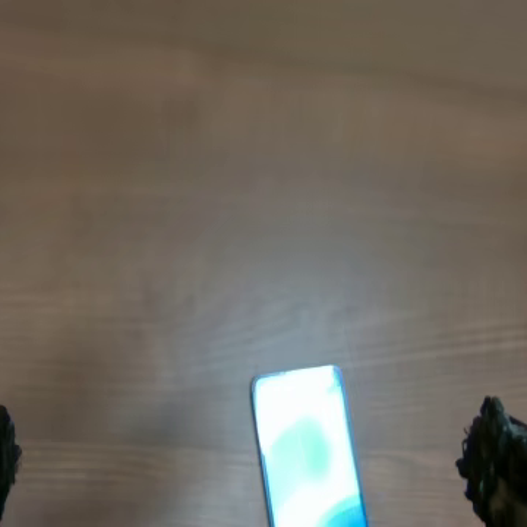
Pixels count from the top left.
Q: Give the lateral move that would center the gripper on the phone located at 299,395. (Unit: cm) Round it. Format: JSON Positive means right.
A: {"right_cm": 4}
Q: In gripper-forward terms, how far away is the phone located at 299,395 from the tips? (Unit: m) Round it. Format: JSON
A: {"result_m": 0.23}
